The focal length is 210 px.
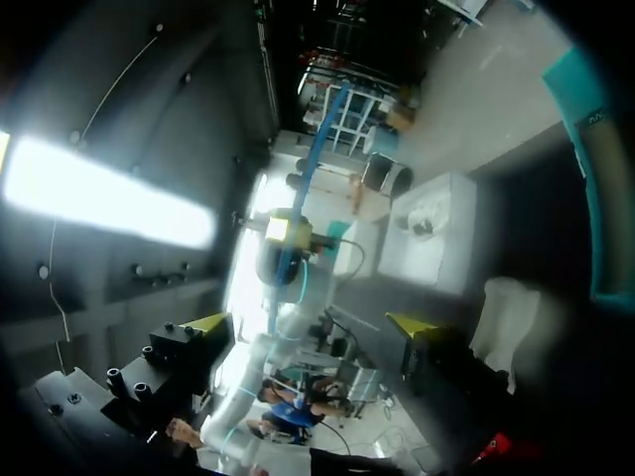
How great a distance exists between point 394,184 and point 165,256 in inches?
136.42

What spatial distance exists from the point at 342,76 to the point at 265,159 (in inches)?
117.79

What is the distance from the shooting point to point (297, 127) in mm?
4862

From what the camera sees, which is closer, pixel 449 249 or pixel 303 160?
pixel 449 249

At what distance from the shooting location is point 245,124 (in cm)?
398.4

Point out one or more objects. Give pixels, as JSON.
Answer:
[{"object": "insole", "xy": [507, 332]}]

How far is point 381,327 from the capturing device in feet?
2.57

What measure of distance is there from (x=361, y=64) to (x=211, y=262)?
203.01 inches

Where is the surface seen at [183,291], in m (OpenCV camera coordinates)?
(-2.255, 0.915, 3.123)

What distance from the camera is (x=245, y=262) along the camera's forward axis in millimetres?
4638

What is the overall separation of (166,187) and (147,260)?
43.85 inches

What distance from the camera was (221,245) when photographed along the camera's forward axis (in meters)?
4.70

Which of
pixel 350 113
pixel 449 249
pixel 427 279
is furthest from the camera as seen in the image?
pixel 350 113

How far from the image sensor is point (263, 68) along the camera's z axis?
276.0 centimetres

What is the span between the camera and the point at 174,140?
7.326 feet

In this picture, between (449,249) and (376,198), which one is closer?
(449,249)

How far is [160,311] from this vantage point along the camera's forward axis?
289.6 cm

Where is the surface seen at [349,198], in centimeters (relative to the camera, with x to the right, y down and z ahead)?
(89.2, -92.9, 472.3)
